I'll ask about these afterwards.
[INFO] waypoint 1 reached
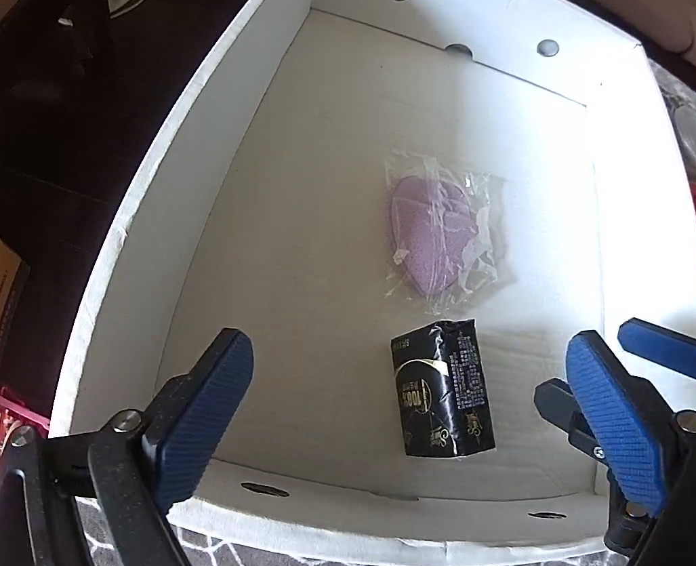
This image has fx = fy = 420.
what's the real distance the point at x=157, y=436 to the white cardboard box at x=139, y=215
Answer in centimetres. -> 10 cm
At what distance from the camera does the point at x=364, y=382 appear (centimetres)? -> 24 cm
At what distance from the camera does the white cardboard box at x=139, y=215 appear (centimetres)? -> 15 cm
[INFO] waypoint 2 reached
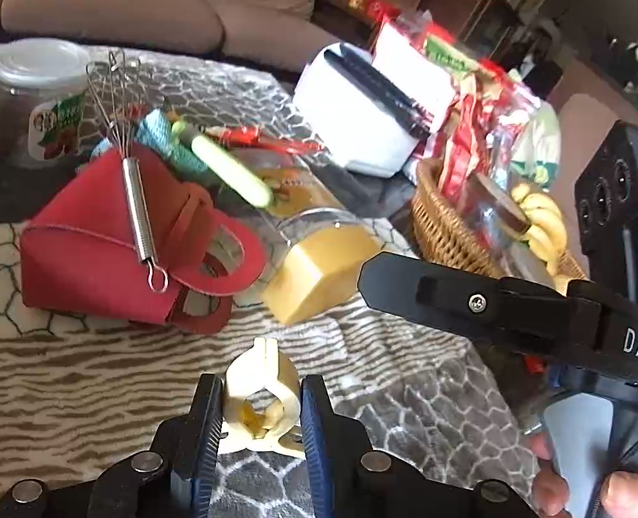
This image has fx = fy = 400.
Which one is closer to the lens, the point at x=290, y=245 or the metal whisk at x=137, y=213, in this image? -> the metal whisk at x=137, y=213
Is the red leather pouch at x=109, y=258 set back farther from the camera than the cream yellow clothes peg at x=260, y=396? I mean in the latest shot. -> yes
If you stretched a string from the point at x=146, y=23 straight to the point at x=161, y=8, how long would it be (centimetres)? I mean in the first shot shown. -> 6 cm
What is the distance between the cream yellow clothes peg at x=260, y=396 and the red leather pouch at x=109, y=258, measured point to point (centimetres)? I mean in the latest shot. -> 11 cm
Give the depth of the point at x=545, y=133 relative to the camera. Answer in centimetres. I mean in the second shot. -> 133 cm
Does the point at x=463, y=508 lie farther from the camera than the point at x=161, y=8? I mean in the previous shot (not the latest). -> no
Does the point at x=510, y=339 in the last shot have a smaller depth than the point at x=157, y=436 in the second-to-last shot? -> no
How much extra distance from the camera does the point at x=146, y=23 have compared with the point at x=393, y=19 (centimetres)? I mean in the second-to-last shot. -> 45 cm
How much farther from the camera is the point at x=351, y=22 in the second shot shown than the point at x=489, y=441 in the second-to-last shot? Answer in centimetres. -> 126 cm
